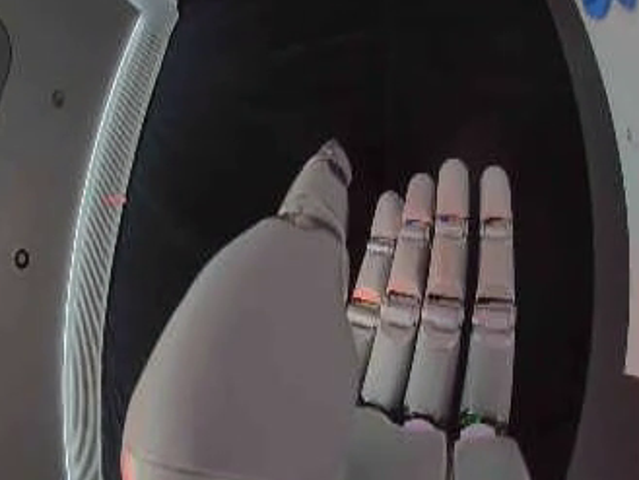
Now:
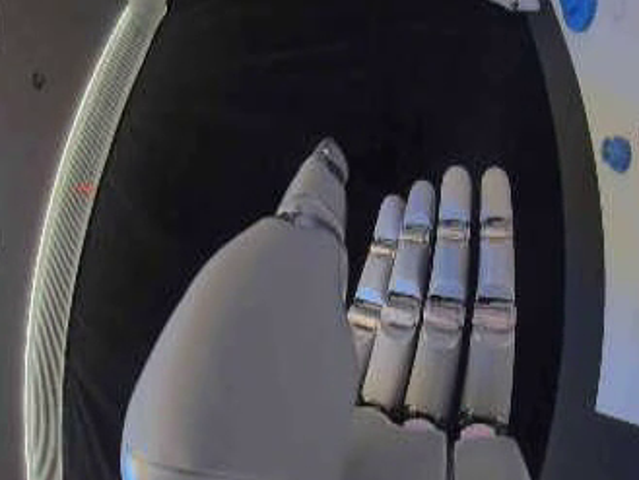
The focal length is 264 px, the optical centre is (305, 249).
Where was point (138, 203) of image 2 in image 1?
[166, 208]
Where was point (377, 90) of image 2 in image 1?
[395, 79]
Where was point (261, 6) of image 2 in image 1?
[272, 4]
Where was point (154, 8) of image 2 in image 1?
[166, 15]
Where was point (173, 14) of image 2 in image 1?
[185, 19]
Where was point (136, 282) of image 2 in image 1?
[169, 286]
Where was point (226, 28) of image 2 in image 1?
[239, 29]
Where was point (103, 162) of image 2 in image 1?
[127, 171]
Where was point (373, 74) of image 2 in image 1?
[390, 64]
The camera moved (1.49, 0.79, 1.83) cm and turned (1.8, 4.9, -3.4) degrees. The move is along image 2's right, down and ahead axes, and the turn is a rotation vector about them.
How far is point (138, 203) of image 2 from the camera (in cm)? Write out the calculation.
In image 1: (166, 208)
Lens distortion: too large to triangulate
Depth by eye ≈ 80.0 cm
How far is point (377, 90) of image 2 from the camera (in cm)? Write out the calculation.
In image 1: (395, 79)
Lens distortion: too large to triangulate
Depth by eye ≈ 61.2 cm
